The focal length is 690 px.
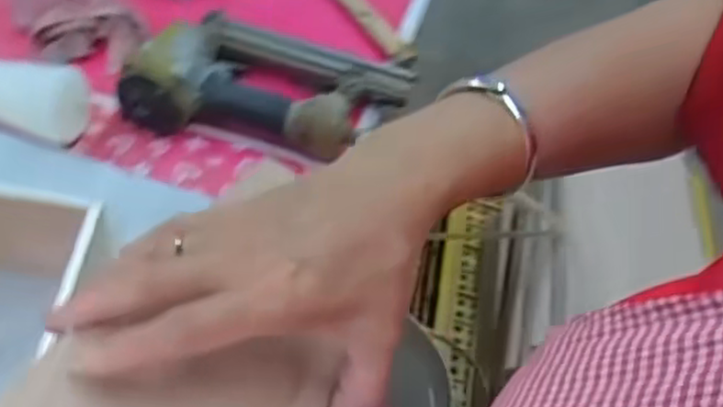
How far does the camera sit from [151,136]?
591mm

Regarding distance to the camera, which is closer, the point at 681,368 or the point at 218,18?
the point at 681,368

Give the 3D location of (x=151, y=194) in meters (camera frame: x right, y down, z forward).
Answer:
(-0.172, -0.008, 0.537)

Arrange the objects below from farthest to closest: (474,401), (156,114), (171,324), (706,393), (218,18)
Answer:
(474,401), (218,18), (156,114), (171,324), (706,393)

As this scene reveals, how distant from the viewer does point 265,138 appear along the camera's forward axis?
607 millimetres

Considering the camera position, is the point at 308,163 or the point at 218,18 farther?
the point at 218,18

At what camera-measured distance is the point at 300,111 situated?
23.49 inches

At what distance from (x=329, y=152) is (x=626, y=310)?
14.28 inches

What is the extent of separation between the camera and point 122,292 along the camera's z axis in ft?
0.96

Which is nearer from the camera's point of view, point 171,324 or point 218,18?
point 171,324

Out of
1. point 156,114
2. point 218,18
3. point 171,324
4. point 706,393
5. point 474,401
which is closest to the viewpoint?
point 706,393

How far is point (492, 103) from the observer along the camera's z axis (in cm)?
35.1

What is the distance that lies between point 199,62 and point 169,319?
361 millimetres

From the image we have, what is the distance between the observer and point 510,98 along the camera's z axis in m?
0.35

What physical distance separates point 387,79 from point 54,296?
354 mm

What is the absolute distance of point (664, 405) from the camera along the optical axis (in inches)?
8.95

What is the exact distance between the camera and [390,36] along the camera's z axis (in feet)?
2.41

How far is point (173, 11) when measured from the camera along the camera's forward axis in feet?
2.43

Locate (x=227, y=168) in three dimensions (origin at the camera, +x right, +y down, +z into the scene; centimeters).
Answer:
(-11.8, -3.0, 58.3)

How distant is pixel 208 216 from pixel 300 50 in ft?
1.18

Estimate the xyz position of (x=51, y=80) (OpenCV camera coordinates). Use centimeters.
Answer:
(-26.3, -10.5, 55.5)

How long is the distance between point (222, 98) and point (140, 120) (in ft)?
0.24

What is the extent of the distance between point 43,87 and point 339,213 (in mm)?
369
